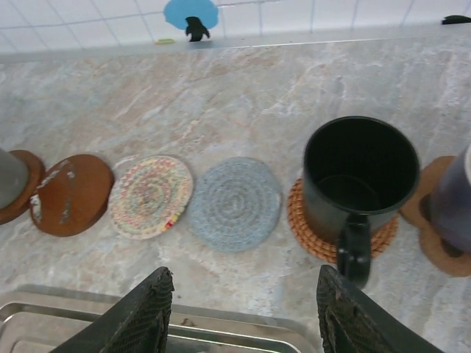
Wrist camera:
What is the distance that the fingertips are from the lavender mug at column 450, row 200? About 21.1 centimetres
How much farther forward along the gripper's pointing direction is the black mug at column 362, row 170 than the fingertips? About 18.3 centimetres
Determine if the black mug at column 362, row 170 is positioned left of the end effector. Reply YES or NO. NO
how much do we shift the wrist sideways to center the fingers on the round brown wooden coaster at column 69, row 200 21.1 centimetres to the left
In this image, how far are the gripper's fingertips from the rattan coaster at column 319, row 248? About 19.9 centimetres
The round brown wooden coaster at column 69, row 200: how far in front of the fingers, along the direction the hand points? About 22.9 centimetres
